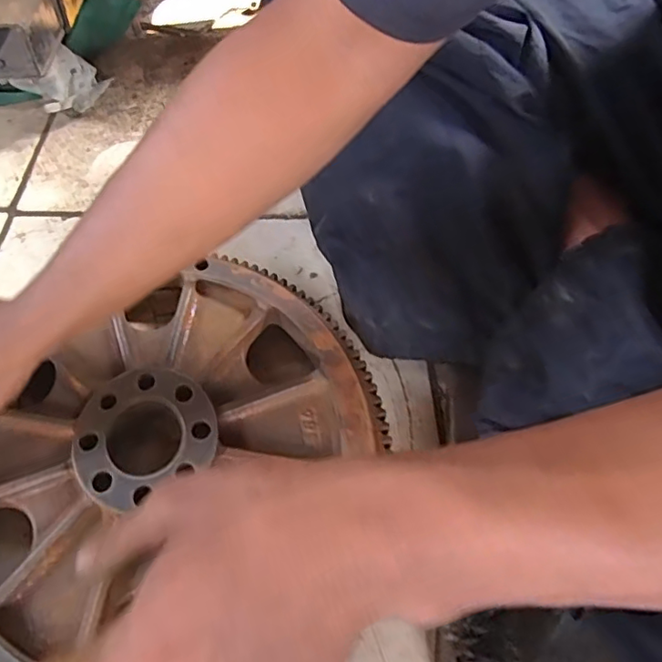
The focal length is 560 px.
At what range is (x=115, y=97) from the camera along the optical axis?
0.63 m

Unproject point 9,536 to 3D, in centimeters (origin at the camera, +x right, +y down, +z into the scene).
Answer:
(-22.4, 14.0, 38.9)

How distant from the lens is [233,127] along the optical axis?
0.921ft

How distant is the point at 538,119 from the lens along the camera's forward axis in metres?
0.41

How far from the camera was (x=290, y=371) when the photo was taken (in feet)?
1.54

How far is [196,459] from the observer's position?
38.5 centimetres

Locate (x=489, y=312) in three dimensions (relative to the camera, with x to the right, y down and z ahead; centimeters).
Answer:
(10.3, -1.8, 42.3)

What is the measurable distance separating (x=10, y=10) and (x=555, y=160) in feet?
1.63

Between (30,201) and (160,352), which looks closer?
(160,352)

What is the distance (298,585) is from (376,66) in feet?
0.76

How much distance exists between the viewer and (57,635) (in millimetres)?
339

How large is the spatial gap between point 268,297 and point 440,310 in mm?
127

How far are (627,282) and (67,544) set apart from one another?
370 mm

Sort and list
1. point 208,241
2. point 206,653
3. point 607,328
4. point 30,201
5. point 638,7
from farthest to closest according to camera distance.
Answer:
1. point 30,201
2. point 638,7
3. point 607,328
4. point 208,241
5. point 206,653

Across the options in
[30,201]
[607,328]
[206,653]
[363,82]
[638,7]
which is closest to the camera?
[206,653]

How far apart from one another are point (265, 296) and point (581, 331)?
0.21 m

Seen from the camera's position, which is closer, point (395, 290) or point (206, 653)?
point (206, 653)

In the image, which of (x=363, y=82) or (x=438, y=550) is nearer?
(x=438, y=550)

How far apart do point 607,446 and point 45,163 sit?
57.5cm

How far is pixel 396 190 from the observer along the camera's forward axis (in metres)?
0.42

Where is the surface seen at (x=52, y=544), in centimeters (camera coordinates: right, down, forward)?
(-17.5, 12.9, 35.5)

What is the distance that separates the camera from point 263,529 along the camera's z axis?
0.22 m

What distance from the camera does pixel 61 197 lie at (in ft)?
1.80
